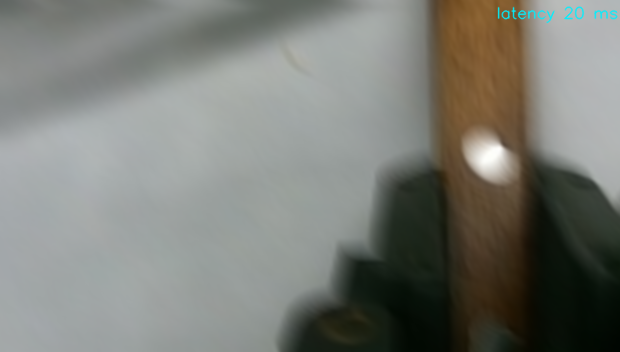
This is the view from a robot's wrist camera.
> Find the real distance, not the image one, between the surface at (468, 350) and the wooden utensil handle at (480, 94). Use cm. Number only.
3.4
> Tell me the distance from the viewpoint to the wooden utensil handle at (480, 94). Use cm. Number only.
8.4
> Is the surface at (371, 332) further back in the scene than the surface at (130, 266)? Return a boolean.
False
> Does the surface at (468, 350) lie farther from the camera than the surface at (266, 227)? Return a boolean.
False
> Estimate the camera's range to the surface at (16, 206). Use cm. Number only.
11.9
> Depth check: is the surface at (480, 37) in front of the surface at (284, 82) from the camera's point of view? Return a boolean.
True
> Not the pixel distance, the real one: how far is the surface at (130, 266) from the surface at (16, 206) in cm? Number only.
2.2
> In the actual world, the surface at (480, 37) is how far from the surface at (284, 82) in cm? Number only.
4.2
